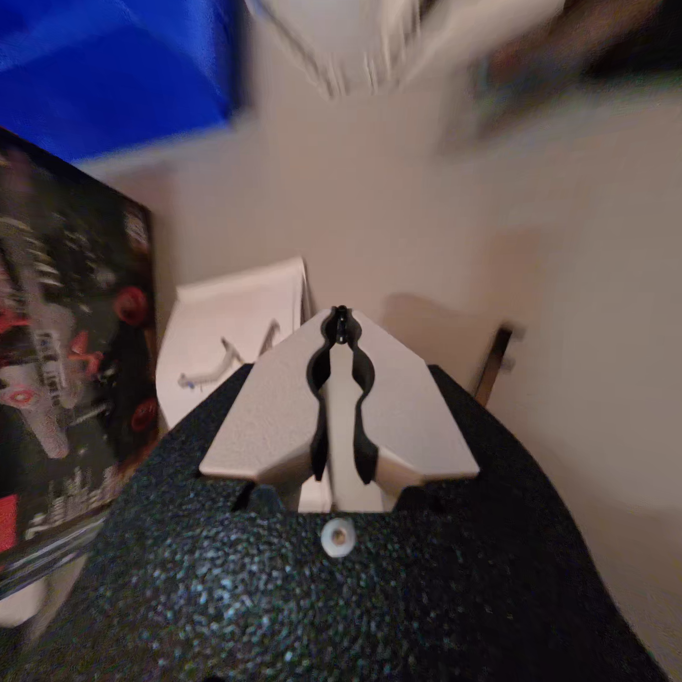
Estimate the real-world distance between the spot at 552,307 and the small black pin at 340,326. [cm]
Answer:
16.5
How far into the scene is the spot at 552,307, counting from the camera (cm)?
Answer:
20.3
The spot at 472,51 vs the spot at 458,223: is the first one nearer the camera? Return a boolean.
Answer:
True
The spot at 569,375 or the small black pin at 340,326: which one is nearer the camera?
Answer:
small black pin at 340,326
